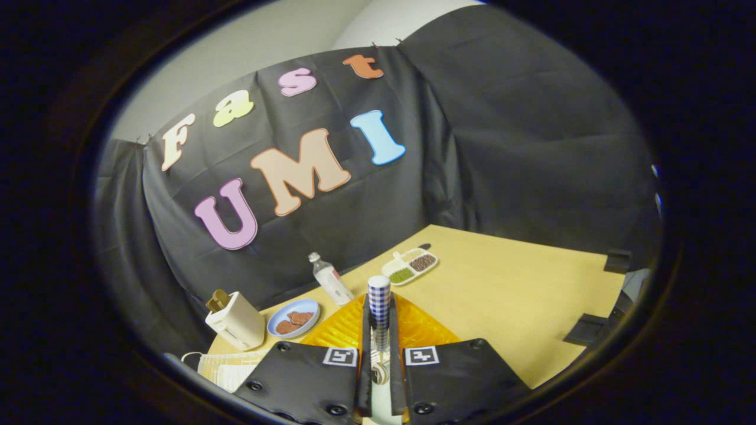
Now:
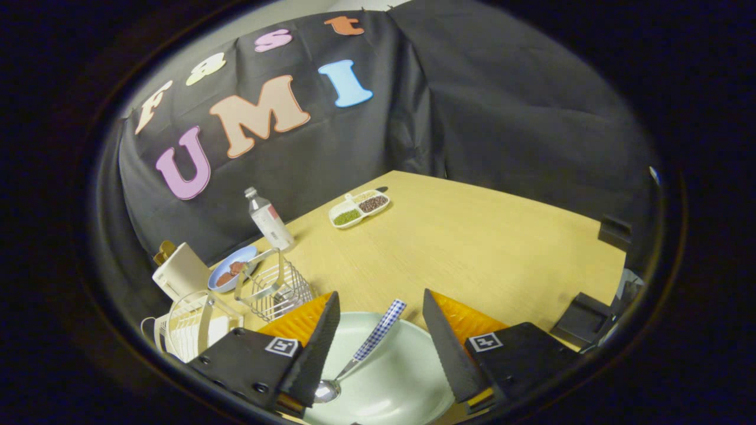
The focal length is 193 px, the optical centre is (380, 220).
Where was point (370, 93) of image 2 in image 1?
[402, 148]
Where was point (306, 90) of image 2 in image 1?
[343, 145]
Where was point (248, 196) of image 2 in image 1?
[312, 261]
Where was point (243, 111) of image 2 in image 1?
[285, 167]
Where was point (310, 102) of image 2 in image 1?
[348, 159]
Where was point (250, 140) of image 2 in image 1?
[296, 199]
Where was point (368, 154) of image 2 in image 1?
[408, 211]
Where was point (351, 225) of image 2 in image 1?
[406, 283]
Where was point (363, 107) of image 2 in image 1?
[398, 163]
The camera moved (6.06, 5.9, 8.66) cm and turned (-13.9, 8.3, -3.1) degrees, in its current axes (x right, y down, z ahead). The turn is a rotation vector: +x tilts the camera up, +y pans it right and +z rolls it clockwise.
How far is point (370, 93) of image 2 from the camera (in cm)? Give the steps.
In image 1: (402, 148)
Lens distortion: too large to triangulate
Depth ≈ 71.3 cm
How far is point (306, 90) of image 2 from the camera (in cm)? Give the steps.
In image 1: (343, 145)
Lens distortion: too large to triangulate
Depth ≈ 60.1 cm
